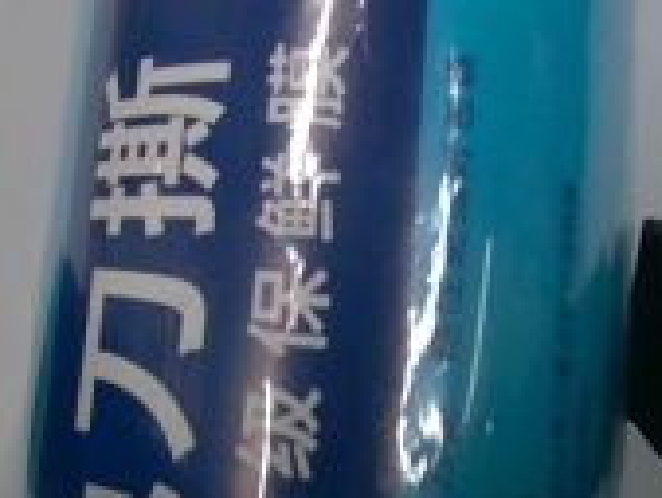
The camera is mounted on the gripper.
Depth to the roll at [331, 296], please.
approx. 6.8 centimeters

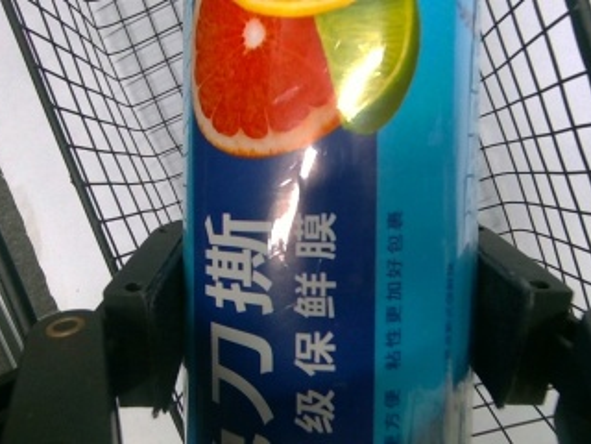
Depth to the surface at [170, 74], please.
approx. 19.0 centimeters

